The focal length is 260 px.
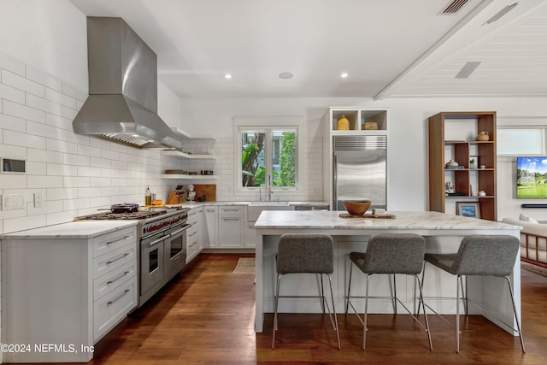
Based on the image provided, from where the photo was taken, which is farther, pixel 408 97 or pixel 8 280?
pixel 408 97

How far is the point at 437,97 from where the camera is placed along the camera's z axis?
4969 mm

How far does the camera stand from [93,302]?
188cm

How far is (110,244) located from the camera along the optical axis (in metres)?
2.08

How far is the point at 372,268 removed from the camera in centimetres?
200

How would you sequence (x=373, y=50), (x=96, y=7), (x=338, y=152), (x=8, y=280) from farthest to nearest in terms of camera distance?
(x=338, y=152) → (x=373, y=50) → (x=96, y=7) → (x=8, y=280)

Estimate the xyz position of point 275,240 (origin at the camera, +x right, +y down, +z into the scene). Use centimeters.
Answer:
(2, 56, 249)

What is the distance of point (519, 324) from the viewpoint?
2.07m

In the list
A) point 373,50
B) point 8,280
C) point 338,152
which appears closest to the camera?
point 8,280

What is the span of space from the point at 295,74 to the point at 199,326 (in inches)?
141

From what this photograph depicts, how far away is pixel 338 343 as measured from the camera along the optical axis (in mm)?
2064

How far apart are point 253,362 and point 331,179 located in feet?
10.7

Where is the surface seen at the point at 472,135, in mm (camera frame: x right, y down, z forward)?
(3717, -879, 4840)

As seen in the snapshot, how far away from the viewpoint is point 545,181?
475 centimetres

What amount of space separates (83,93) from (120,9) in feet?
2.93

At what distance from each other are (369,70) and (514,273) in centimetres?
305

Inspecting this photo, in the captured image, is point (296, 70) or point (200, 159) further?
point (200, 159)

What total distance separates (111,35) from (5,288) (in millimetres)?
2401

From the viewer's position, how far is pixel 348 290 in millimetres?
2482

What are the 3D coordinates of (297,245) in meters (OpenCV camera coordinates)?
(0.19, 0.49, 1.99)

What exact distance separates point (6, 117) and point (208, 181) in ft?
11.3

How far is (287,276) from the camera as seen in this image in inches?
99.2
